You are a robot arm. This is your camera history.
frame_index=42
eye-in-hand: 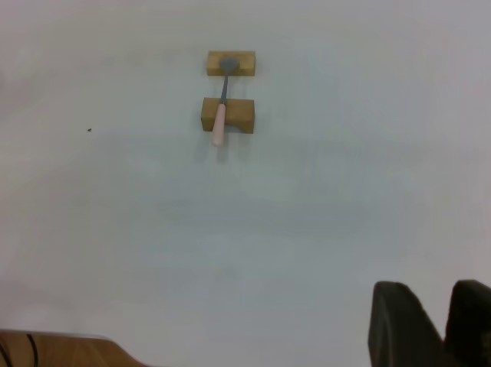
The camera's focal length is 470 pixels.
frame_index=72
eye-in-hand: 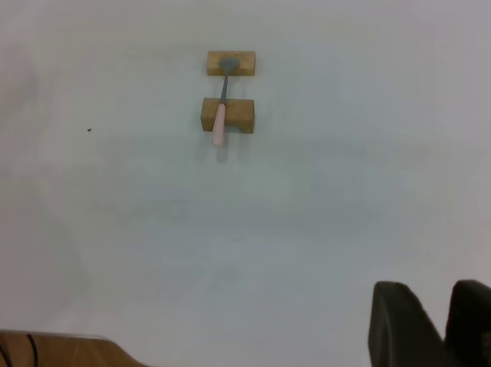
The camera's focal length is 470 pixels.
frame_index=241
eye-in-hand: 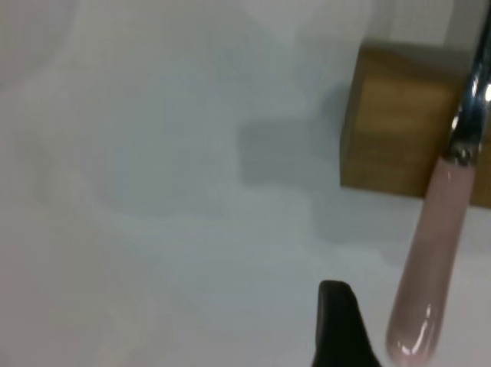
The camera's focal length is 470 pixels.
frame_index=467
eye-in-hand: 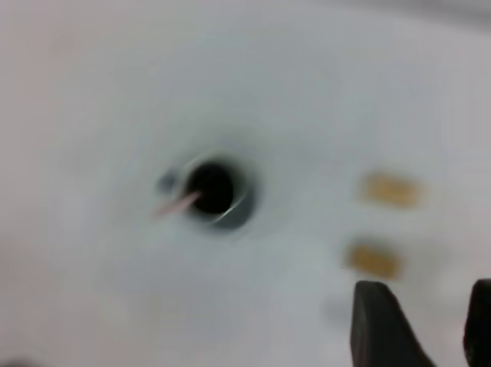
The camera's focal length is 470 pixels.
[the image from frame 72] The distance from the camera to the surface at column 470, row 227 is 50.2 cm.
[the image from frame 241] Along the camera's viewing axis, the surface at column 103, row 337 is 22.3 cm out.
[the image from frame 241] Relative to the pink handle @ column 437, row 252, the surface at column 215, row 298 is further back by 8.0 cm.
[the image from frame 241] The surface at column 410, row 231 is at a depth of 17.1 cm.
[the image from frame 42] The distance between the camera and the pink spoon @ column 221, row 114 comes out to 54.2 cm.
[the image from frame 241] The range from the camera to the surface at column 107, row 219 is 18.9 cm.
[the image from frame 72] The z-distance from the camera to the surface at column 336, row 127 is 56.6 cm.
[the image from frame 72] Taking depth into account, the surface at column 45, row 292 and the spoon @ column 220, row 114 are 26.8 cm apart.
